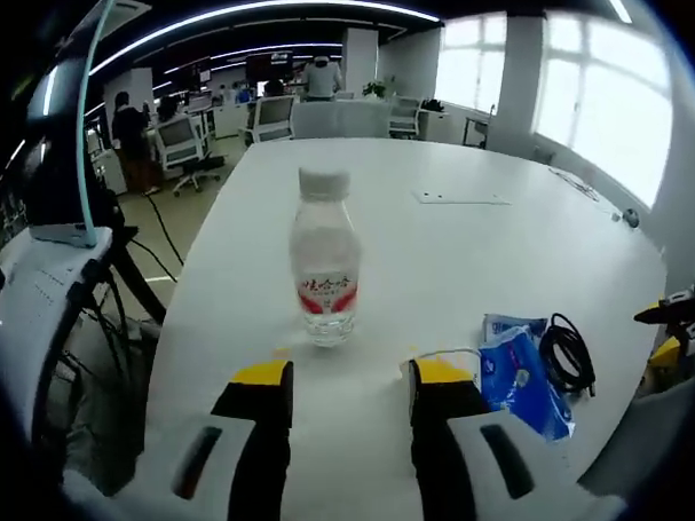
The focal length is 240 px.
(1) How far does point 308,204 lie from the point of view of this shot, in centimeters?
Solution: Looks like 14.5 cm.
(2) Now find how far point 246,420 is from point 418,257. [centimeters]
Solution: It comes to 32.5 cm.
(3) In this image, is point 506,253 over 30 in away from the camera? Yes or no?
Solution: No
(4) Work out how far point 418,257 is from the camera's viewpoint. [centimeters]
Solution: Point 418,257 sits about 35.0 cm away.
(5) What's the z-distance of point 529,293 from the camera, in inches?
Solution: About 11.5 in.
